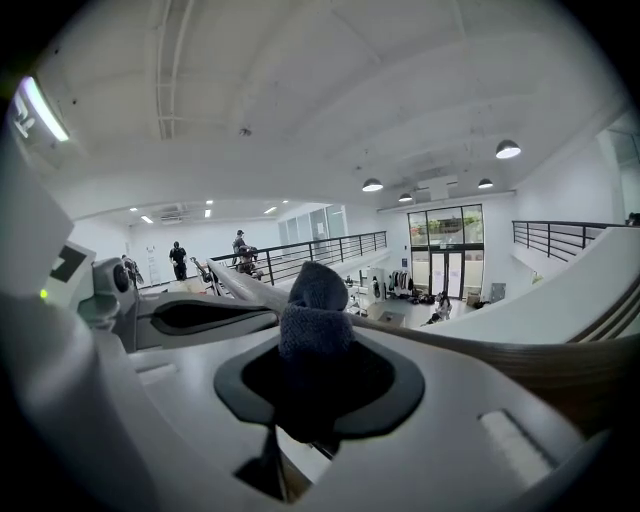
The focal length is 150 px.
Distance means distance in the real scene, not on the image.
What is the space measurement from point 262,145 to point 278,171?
0.673 metres

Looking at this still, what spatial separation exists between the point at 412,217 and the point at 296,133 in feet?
20.574

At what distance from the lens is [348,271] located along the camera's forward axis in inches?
191.14

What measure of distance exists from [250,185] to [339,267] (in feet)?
10.674

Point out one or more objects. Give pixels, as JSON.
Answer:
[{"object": "cloth", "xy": [313, 301]}, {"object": "handrail", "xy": [560, 374]}]

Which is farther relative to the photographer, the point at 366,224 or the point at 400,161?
the point at 366,224

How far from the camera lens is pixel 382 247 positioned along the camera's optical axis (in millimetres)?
7284

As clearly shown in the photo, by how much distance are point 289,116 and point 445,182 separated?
4.980 meters

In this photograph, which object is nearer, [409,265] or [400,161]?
[400,161]

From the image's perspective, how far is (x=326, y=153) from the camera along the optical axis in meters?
3.670

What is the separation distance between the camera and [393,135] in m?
2.939

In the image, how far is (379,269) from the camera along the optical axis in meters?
7.875

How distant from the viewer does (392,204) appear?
655.3 centimetres

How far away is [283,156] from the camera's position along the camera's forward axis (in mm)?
3100

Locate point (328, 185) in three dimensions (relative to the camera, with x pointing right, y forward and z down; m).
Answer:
(0.147, 4.277, -2.020)

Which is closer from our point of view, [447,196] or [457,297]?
[447,196]

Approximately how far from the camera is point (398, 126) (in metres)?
2.612

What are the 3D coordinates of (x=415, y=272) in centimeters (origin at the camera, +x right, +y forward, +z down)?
(464.6, 693.1, 97.7)
